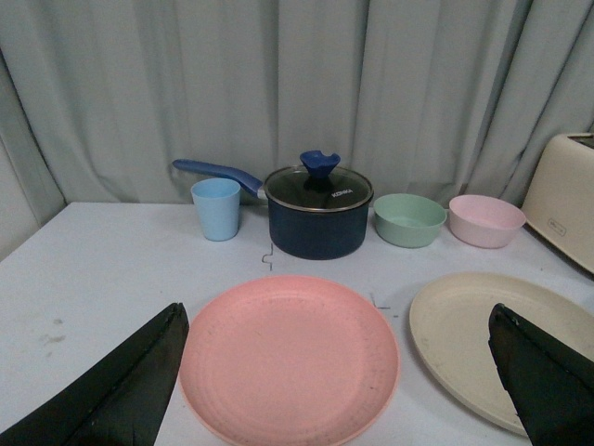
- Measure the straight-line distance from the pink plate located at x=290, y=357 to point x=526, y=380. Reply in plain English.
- The real-world distance between the pink plate located at x=290, y=357 and point x=526, y=380 is approximately 343 millimeters.
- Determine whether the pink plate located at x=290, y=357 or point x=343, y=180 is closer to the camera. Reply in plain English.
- Of the pink plate located at x=290, y=357 and point x=343, y=180, nearest the camera position is the pink plate located at x=290, y=357.
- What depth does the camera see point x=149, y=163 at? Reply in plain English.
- Point x=149, y=163 has a depth from the camera of 644 millimeters.
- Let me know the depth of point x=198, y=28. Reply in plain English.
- The image puts point x=198, y=28 at a depth of 516 millimeters.
